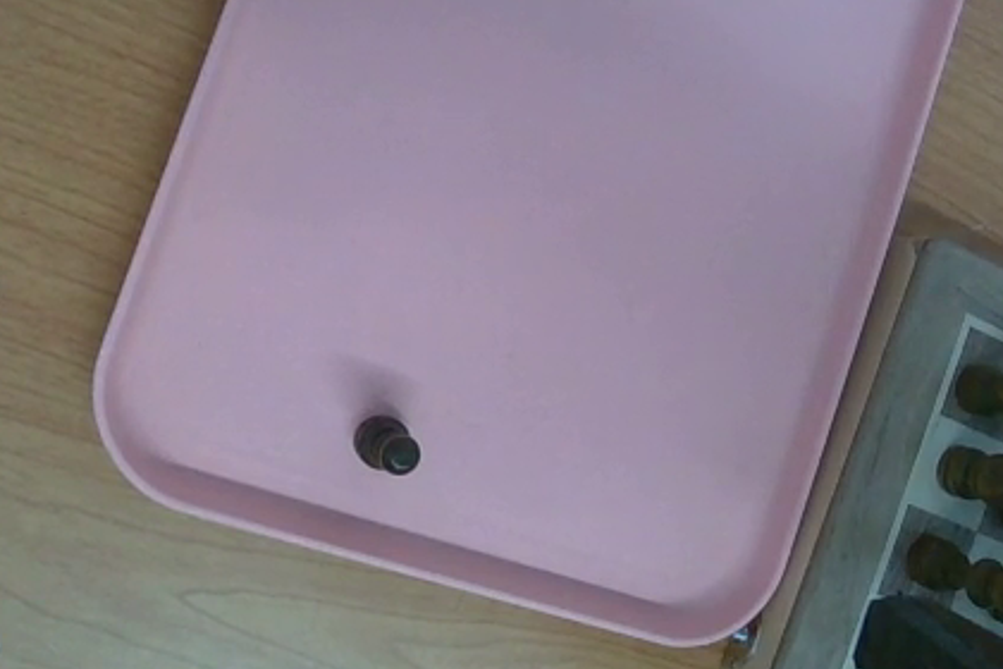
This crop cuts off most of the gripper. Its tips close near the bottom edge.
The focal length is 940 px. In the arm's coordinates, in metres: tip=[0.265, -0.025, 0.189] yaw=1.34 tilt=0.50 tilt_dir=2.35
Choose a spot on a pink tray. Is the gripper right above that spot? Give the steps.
Pink tray: pixel (540, 163)
Where the gripper would land: (252, 430)
Gap right in the picture ~ 0.086 m
Gap up in the picture ~ 0.079 m
Picture right, in the arm's axes = (cos(yaw), sin(yaw)) = (cos(1.34), sin(1.34)) = (0.229, 0.973)
Picture up, in the arm's axes = (-sin(yaw), cos(yaw)) = (-0.973, 0.229)
Move = gap right * picture right + gap up * picture up = 0.086 * (0.229, 0.973) + 0.079 * (-0.973, 0.229) = (-0.057, 0.102) m
Goal = tip + move = (0.265, -0.025) + (-0.057, 0.102) = (0.208, 0.077) m
Length of the move = sqrt((-0.057)**2 + 0.102**2) = 0.117 m
Lined up (within 0.02 m)? 0.117 >= 0.02, so no
